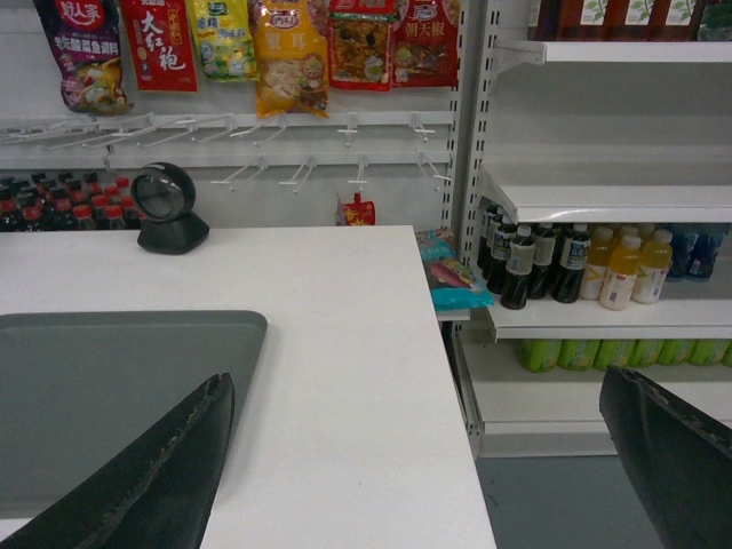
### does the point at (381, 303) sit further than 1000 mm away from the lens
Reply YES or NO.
NO

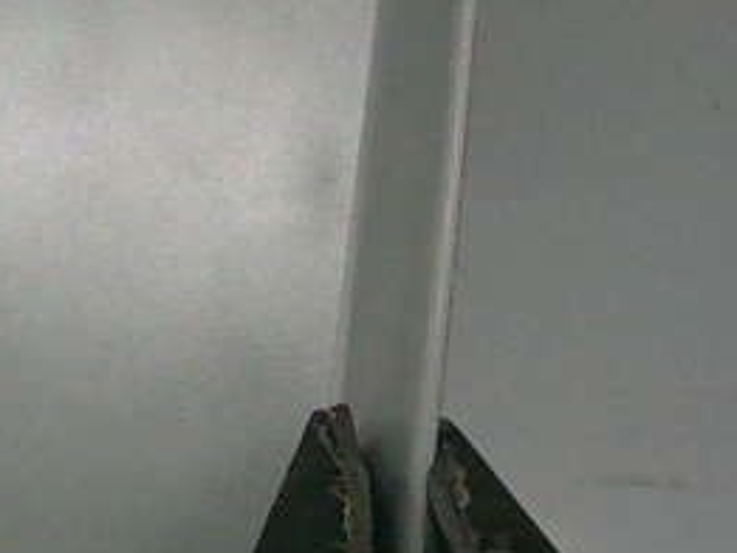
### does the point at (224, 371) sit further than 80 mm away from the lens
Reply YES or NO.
YES

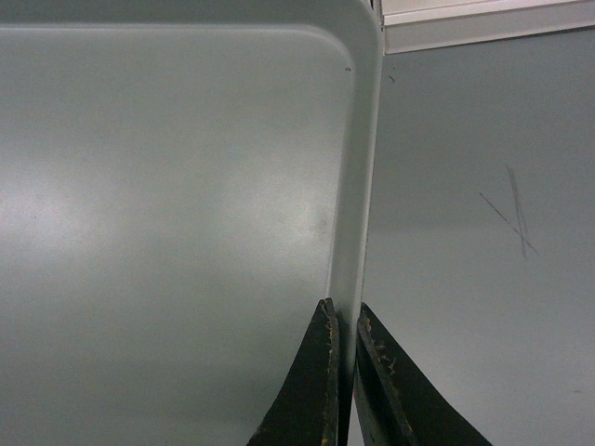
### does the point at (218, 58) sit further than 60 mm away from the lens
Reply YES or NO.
YES

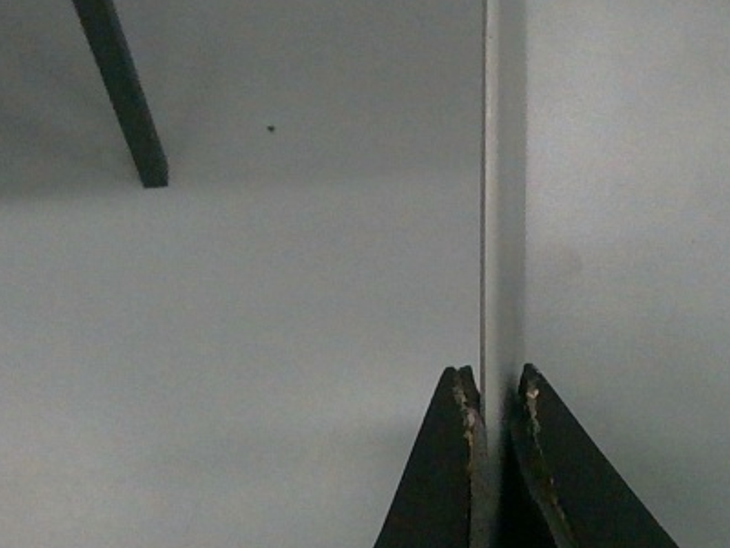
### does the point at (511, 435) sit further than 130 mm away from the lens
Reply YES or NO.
NO

